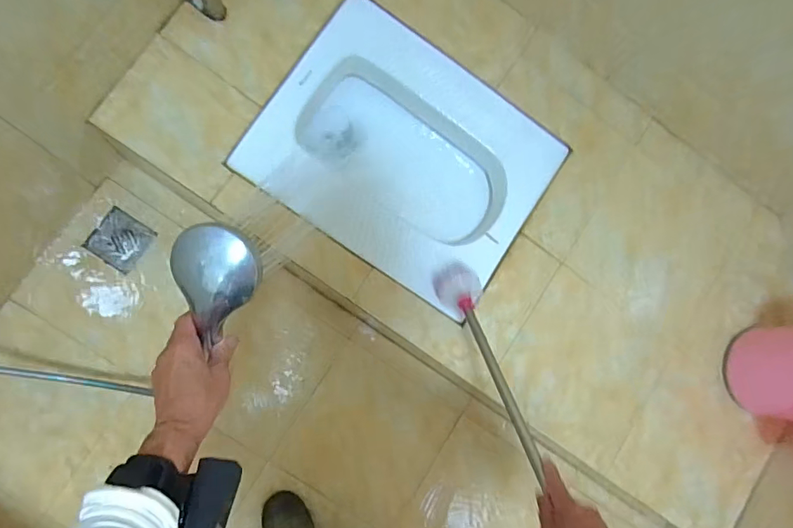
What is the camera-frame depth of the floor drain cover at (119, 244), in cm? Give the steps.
Edge pixels: (98, 223), (143, 255)
Actual size parallel to the image plane ≈ 11.3 cm
Size in the image = √((143 - 98)² + (255 - 223)²) = 55 px
Focal length ≈ 470 px
Distance = focal length × actual size / size in the image = 470 × 11.3 / 55 = 96.6 cm
